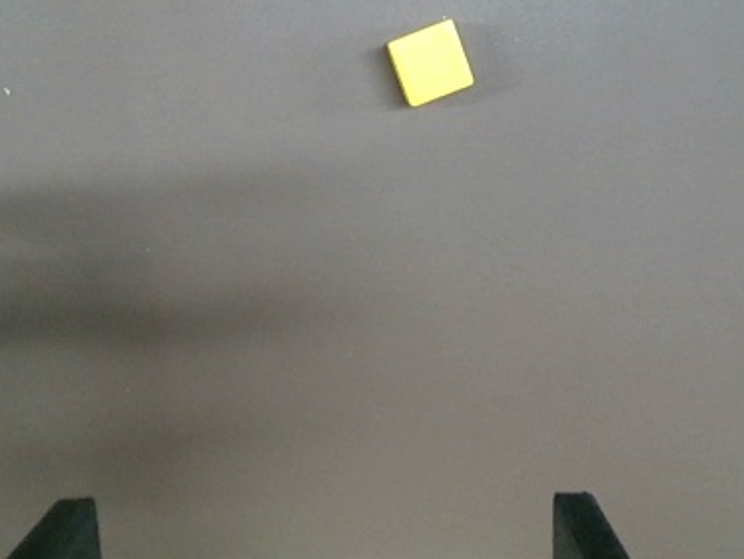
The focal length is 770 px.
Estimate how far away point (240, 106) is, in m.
0.609
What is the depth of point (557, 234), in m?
0.637
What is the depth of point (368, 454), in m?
0.680
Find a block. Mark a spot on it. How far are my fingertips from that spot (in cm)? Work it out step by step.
Where the fingertips would meet: pixel (327, 507), depth ≈ 16.4 cm
Block: pixel (427, 60), depth ≈ 55.9 cm
Forward = object depth − fingertip depth = 55.9 − 16.4 = 39.5 cm
Right of the fingertips ≈ 4.7 cm
Down from the fingertips ≈ -18.0 cm
Straight-line distance = √(forward² + right² + down²) = √(39.5² + 4.7² + (-18.0)²) = 43.7 cm
